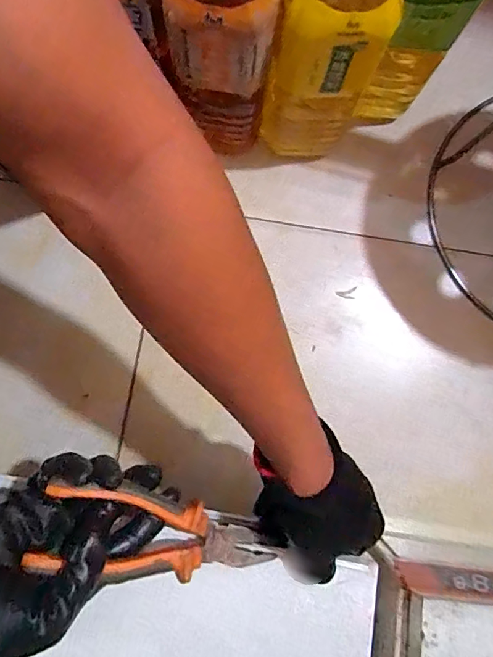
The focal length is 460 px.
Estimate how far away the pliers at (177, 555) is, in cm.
35.1
